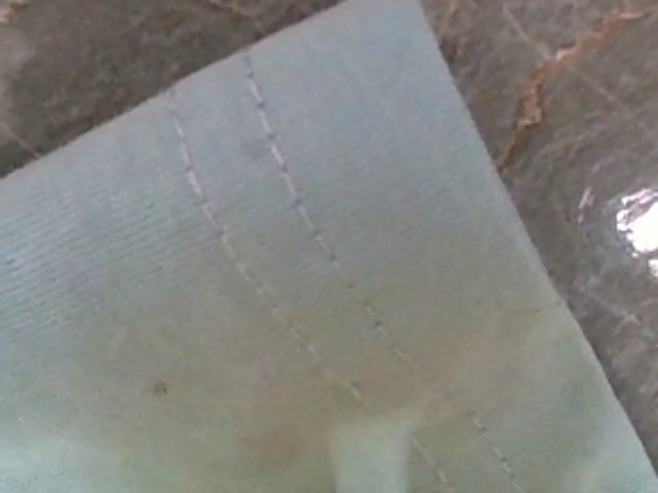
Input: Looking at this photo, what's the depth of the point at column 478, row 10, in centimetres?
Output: 7.8 centimetres
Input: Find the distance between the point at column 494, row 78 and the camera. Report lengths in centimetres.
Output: 8.0 centimetres
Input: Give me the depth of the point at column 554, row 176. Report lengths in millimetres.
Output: 85 millimetres
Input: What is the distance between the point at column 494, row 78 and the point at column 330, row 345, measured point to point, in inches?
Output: 1.2 inches
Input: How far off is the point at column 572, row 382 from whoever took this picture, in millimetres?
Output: 93 millimetres
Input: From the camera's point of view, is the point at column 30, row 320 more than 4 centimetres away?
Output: yes
